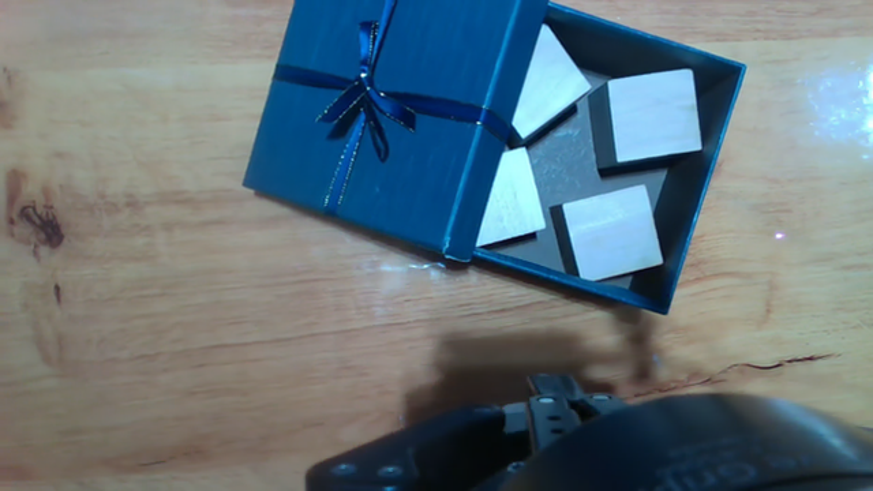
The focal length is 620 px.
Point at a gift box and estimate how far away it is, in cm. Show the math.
Position in the image: (386, 131)
Edges: (278, 61), (704, 194)
Apparent size = √((704 - 278)² + (194 - 61)²) = 446 px
True size ≈ 26.3 cm
Depth = focal length × true size / apparent size = 620 × 26.3 / 446 = 36.6 cm
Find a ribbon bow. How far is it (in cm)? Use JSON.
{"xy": [362, 101], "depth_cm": 34.3}
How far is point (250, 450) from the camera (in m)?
0.422
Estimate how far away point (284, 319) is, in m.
0.418
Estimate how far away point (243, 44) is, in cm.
40.8
